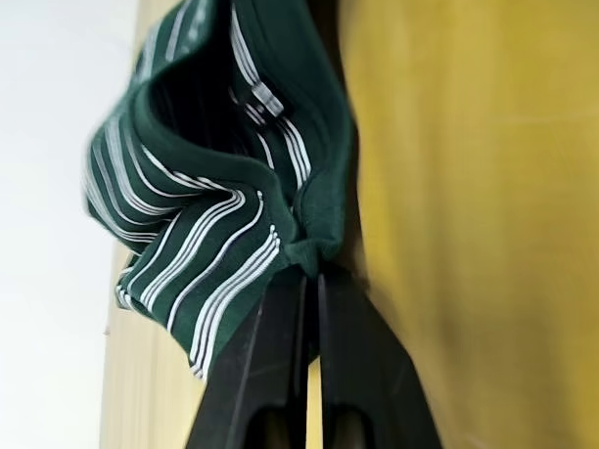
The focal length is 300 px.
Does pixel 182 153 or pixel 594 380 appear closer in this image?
pixel 594 380

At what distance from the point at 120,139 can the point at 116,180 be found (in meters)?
0.02

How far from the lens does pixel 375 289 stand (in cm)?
9.5

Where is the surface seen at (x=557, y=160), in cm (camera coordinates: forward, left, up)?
(6.9, -6.0, 1.5)

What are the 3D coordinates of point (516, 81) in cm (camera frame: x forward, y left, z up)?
(7.8, -5.6, 3.7)

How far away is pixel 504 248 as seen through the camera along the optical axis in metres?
0.07

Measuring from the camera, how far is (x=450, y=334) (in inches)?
2.98

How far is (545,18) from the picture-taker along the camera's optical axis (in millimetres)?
76

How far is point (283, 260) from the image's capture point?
10.3 centimetres

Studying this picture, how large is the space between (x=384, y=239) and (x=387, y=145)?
3.2 cm

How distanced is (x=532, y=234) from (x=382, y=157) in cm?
4.9

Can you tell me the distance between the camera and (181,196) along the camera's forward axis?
0.453 ft

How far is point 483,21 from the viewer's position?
3.44 inches

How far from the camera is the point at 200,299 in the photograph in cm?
12.4

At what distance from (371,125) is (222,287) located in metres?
0.08

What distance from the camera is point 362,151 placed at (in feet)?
0.34

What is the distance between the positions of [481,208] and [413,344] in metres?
0.04

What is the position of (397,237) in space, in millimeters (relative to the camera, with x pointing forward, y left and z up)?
(91, -31, -4)

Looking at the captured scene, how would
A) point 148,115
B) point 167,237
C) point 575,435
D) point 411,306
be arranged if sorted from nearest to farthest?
point 575,435 < point 411,306 < point 148,115 < point 167,237

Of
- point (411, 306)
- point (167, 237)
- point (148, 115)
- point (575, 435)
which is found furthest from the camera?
point (167, 237)

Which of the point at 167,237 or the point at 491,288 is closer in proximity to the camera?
the point at 491,288

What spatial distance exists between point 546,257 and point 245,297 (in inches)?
3.55

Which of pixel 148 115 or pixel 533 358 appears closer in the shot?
pixel 533 358
